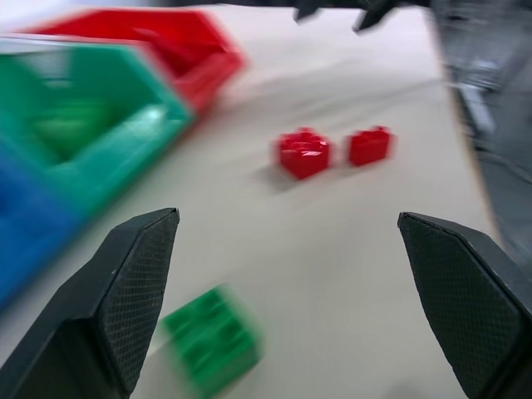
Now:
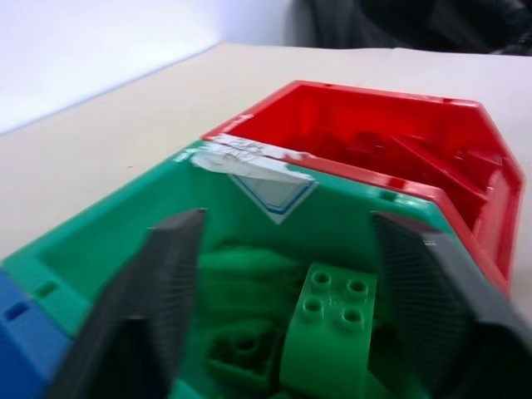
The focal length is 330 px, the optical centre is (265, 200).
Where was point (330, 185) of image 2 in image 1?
[116, 48]
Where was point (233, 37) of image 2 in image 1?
out of view
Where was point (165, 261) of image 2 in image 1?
on the gripper
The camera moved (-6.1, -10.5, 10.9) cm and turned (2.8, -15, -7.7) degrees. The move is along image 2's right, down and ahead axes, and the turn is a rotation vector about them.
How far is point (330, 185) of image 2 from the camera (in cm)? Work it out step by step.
Same point in image 1: (116, 48)
Lens distortion: small
Without the rotation = (116, 48) rotated by (-2.8, 15, 7.7) degrees = (231, 65)
Parallax in y = 65 - 185 = -120 px
Pixels from centre = 65 - 200 = -135 px
Depth = (focal length · move down - pixels from centre · move ahead) / parallax = (330 · (-10.5) - (-135) · 10.9) / (-120) = (-3465 - (-1471.5)) / (-120) = -1993.5 / (-120) = 16.6 cm
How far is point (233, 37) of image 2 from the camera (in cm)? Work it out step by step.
Same point in image 1: out of view, so can't triangulate
Depth by eye ≈ 75.2 cm
